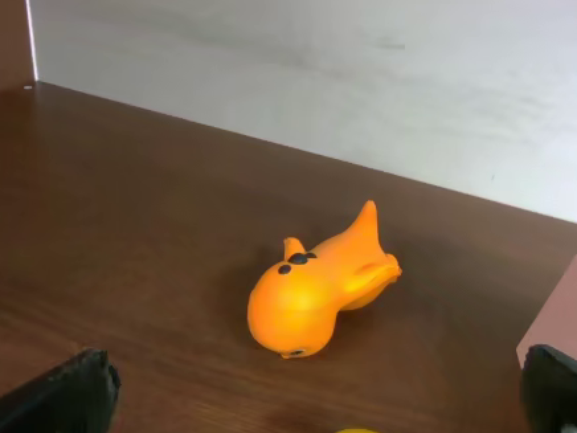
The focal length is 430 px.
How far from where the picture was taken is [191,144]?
0.59m

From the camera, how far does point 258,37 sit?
58.4 cm

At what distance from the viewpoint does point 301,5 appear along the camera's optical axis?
552 millimetres

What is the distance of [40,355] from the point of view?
0.931 ft

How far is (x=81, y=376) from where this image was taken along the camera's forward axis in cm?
8.6

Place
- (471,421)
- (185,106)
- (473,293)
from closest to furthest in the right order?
(471,421) < (473,293) < (185,106)

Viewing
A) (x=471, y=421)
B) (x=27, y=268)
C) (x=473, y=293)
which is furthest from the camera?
(x=473, y=293)

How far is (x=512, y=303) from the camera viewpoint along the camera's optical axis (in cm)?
40.2

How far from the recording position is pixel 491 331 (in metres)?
0.36

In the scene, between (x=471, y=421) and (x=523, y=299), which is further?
(x=523, y=299)

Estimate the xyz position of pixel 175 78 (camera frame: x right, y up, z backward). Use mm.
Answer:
(-164, 201, -642)

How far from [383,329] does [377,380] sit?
5.2cm

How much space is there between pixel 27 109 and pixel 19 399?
0.64 m

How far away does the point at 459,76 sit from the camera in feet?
1.76

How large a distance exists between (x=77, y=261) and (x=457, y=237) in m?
0.39

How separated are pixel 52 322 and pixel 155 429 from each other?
0.372ft

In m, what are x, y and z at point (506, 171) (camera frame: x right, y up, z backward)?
(0.303, 0.063, -0.575)

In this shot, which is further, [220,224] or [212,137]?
[212,137]

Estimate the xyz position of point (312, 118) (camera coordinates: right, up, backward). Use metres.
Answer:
(0.036, 0.140, -0.615)

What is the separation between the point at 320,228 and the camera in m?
0.46

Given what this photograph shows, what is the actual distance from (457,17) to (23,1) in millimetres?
607

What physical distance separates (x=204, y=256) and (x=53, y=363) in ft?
0.48
